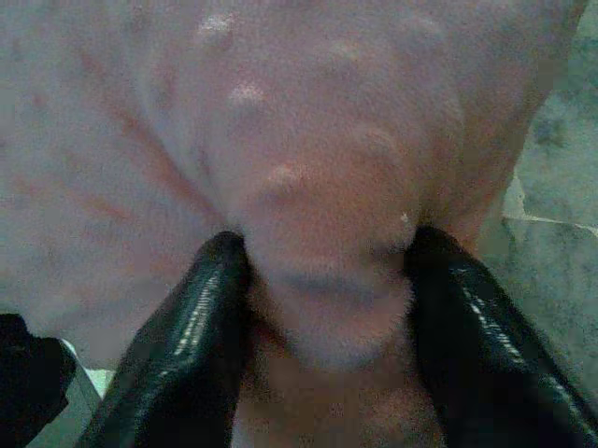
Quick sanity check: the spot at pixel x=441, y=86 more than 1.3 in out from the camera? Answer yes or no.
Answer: yes
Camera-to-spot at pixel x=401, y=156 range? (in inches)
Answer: 2.8 in
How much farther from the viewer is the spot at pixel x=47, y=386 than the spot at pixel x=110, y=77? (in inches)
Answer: 6.4 in
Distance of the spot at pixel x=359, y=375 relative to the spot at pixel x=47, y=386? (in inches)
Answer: 11.0 in
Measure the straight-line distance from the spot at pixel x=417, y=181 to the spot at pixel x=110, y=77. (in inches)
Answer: 3.4 in
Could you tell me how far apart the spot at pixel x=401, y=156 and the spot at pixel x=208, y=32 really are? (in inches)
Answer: 1.9 in
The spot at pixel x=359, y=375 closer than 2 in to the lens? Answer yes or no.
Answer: no
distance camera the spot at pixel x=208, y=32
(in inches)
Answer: 3.1 in
